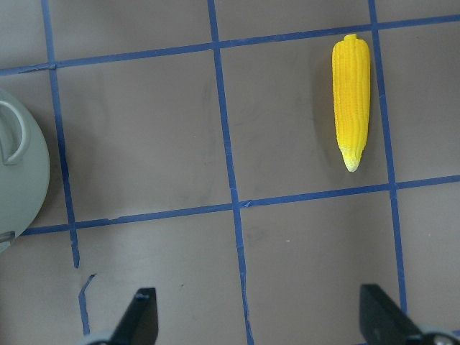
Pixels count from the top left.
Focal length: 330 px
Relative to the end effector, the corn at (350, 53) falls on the right.
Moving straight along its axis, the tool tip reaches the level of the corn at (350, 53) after 309 mm.
